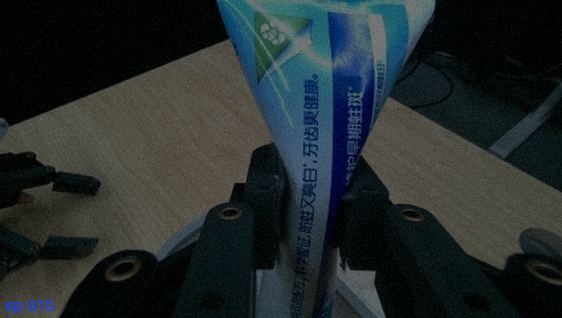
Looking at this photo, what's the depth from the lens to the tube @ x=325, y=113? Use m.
0.074 m.
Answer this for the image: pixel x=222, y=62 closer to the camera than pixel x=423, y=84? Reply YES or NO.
YES.
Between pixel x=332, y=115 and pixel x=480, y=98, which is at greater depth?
Pixel x=480, y=98.
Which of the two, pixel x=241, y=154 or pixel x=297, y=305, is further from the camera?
Pixel x=241, y=154.
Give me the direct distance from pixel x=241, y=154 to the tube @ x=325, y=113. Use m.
0.284 m.
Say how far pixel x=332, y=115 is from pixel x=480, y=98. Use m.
1.695 m.
